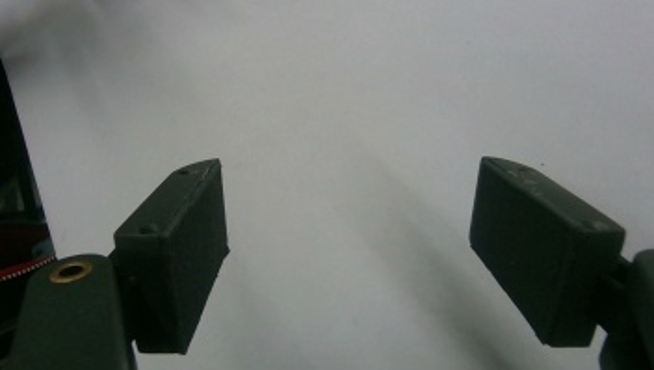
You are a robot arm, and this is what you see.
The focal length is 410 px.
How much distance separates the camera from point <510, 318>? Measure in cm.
In camera coordinates, point <510, 318> has a depth of 12.3cm.
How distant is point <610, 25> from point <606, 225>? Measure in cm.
The segment joining point <606, 225> and point <610, 25> has a length of 13.9cm.
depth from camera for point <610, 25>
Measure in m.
Point <610, 25> appears at a camera distance of 0.166m.
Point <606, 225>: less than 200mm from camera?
yes
